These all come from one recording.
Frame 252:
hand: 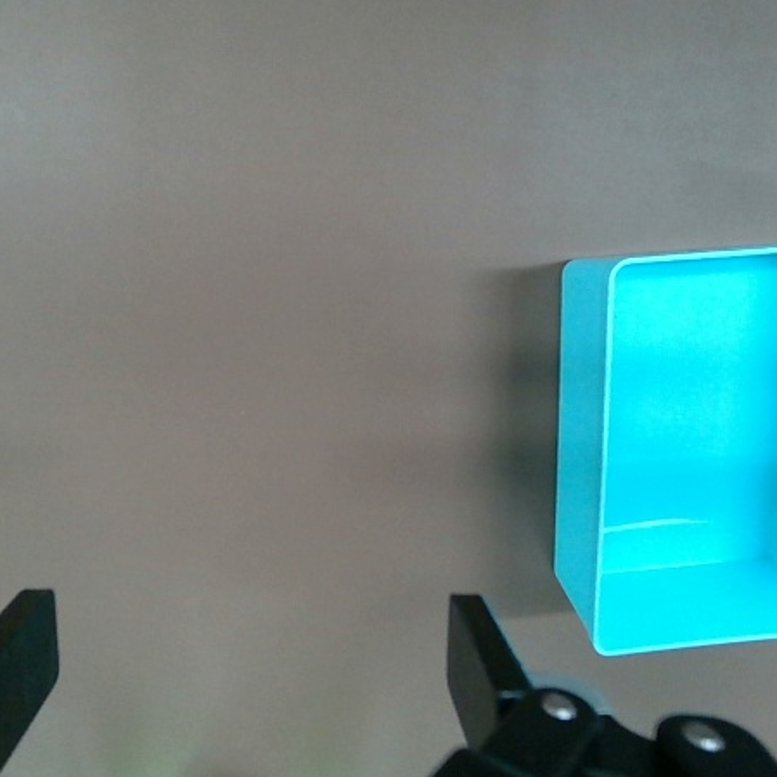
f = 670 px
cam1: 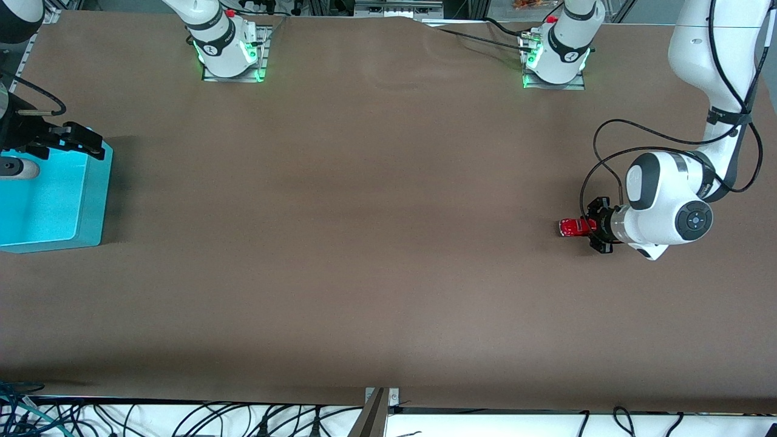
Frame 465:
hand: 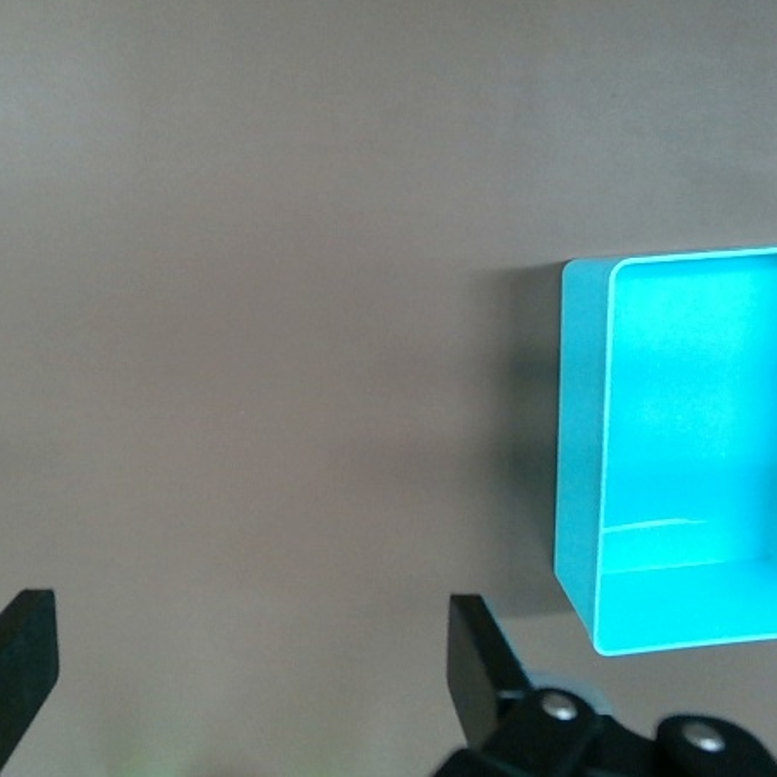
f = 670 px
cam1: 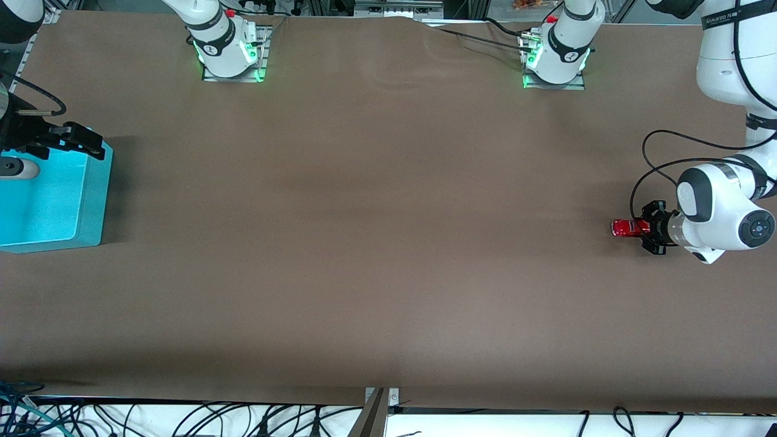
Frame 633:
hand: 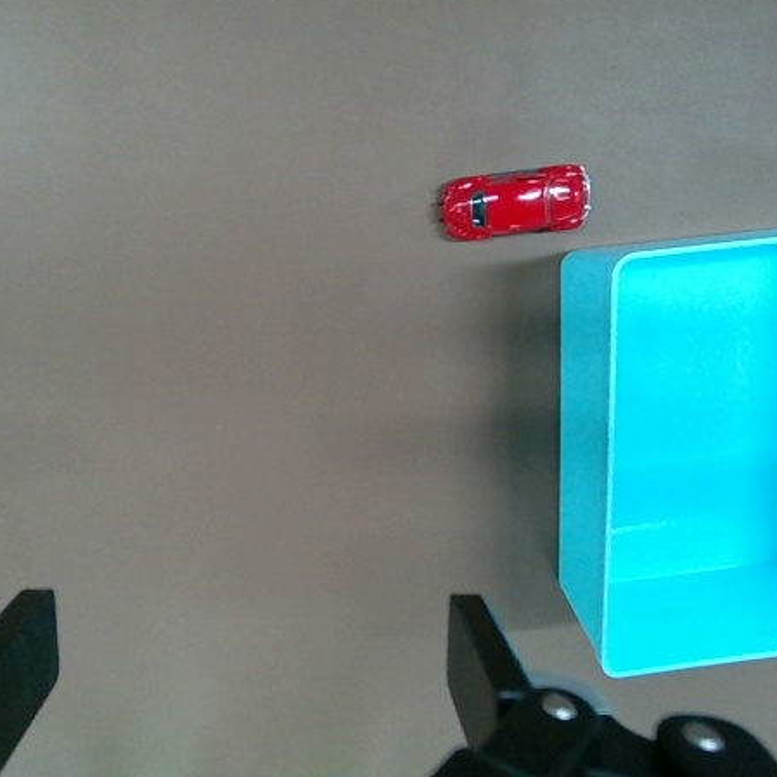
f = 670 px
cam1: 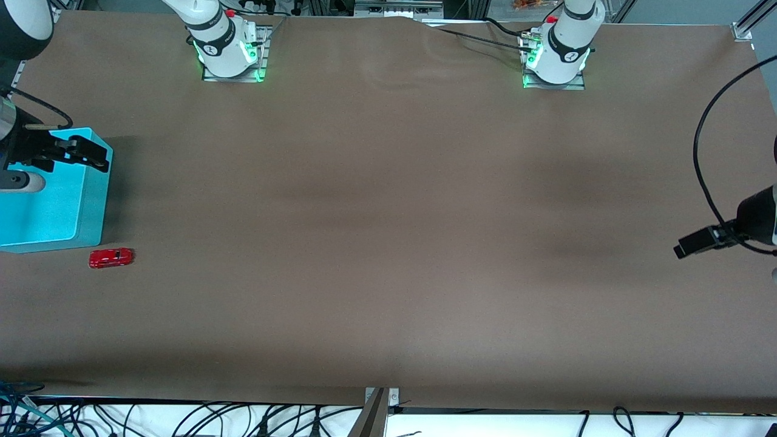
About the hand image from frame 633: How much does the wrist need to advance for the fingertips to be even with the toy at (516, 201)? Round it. 34 cm
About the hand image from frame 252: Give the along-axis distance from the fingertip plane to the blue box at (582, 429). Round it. 37 cm
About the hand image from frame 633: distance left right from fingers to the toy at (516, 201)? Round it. 17 cm to the right
